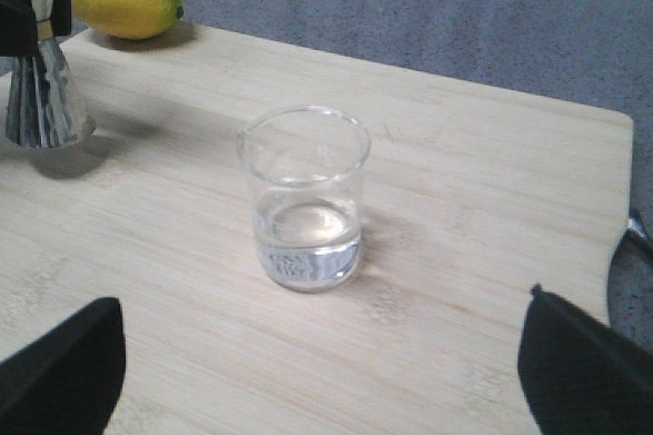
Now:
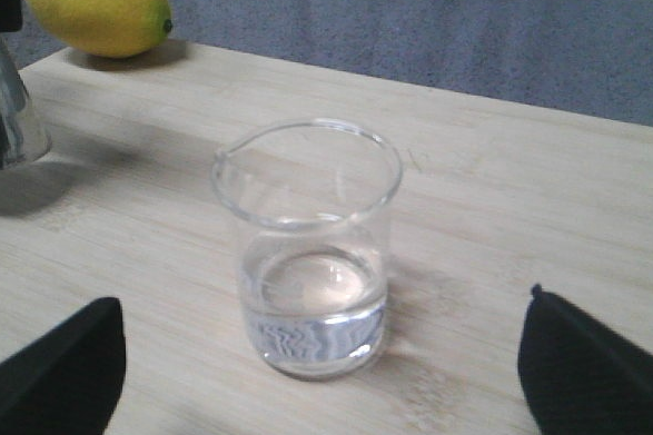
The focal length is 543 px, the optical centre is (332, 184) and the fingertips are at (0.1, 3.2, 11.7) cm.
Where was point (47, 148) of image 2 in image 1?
[93, 128]
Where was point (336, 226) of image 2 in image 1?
[324, 184]
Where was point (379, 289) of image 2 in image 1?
[354, 229]
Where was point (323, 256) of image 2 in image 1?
[314, 207]
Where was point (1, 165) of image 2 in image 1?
[58, 142]
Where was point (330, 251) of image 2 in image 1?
[320, 203]
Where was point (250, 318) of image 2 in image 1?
[263, 249]
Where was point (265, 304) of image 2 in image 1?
[274, 238]
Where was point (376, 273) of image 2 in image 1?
[353, 217]
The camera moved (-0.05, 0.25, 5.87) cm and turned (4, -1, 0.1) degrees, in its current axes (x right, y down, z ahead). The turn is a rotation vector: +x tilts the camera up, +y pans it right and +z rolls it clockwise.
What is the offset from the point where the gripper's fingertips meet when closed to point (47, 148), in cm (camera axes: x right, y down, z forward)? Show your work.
Match in image 1: (93, 128)
Lens distortion: small
Corrected for the turn = (93, 128) rotated by (-4, 1, -0.1) degrees = (105, 167)
Shift in x = 105 - 47 = 58 px
Pixels from centre = 105 - 332 = -227 px
Depth = (focal length * move right - pixels from centre * move ahead) / shift = (543 * (-0.05) - (-227) * 5.87) / 58 = (-27.15 - (-1332.49)) / 58 = 1305.34 / 58 = 22.5 cm
Right of the camera: about -11.7 cm
Down from the camera: about -1.5 cm
Offset = (right, down, depth) - fingertips = (-11.7, -1.5, 22.5) - (0.1, 3.2, 11.7) = (-11.8, -4.7, 10.8) cm
Between the fingers? no
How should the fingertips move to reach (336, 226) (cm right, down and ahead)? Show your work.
Match in image 1: (324, 184)
Lens distortion: small
Corrected for the turn = (324, 184) rotated by (-4, 1, -0.1) degrees = (334, 222)
Shift in y = 222 - 226 = -4 px, too small to triangulate
Depth by eye: about 18.0 cm
Right of the camera = (x - centre x) * depth / focal length = (336 - 332) * 18.0 / 543 = 0.1 cm
Down from the camera = (y - centre y) * depth / focal length = (226 - 184) * 18.0 / 543 = 1.4 cm
Offset = (right, down, depth) - fingertips = (0.1, 1.4, 18.0) - (0.1, 3.2, 11.7) = (0.0, -1.8, 6.3) cm
Between the fingers? no
